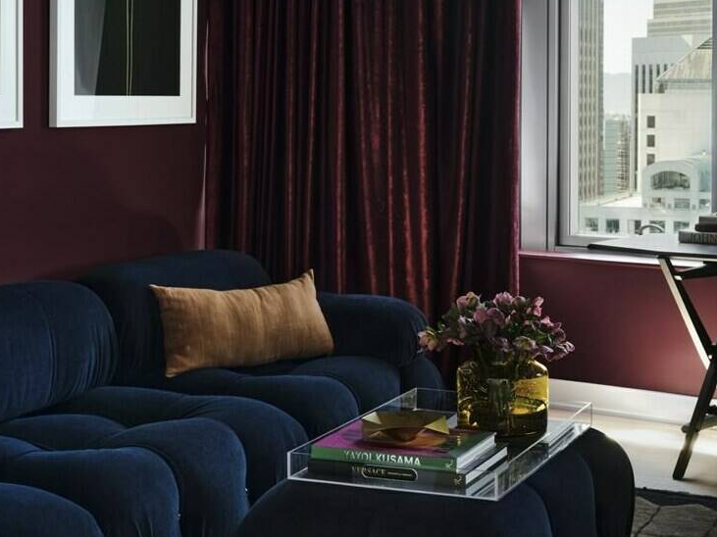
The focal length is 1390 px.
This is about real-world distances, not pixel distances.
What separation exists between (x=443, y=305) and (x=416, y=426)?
2.24m

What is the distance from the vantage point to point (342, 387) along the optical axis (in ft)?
13.3

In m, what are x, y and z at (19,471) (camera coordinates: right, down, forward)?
(-0.76, 0.46, 3.18)

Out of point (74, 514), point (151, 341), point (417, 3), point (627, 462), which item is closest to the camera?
point (74, 514)

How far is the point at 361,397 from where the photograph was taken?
4136 millimetres

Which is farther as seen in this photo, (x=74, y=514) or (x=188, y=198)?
(x=188, y=198)

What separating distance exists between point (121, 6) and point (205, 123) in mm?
791

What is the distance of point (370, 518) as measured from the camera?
2851mm

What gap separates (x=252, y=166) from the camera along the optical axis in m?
5.47

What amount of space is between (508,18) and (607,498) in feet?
7.57

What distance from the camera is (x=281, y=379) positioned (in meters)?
4.01

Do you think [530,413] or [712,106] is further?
[712,106]

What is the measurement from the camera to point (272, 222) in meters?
5.50

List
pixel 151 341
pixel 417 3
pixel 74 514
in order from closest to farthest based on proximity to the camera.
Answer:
pixel 74 514
pixel 151 341
pixel 417 3

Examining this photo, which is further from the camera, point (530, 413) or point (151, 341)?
point (151, 341)

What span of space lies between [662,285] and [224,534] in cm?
230

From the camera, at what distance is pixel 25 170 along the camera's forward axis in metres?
4.41

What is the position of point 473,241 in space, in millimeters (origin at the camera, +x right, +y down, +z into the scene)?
(433, -102, 5244)

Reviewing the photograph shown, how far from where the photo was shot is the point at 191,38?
5.27 m

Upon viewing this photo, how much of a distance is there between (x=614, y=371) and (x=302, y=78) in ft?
5.38

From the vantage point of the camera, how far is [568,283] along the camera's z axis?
5297mm

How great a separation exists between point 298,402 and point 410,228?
1550 mm

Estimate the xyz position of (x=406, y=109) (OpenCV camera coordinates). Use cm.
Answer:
(18, -61, 528)
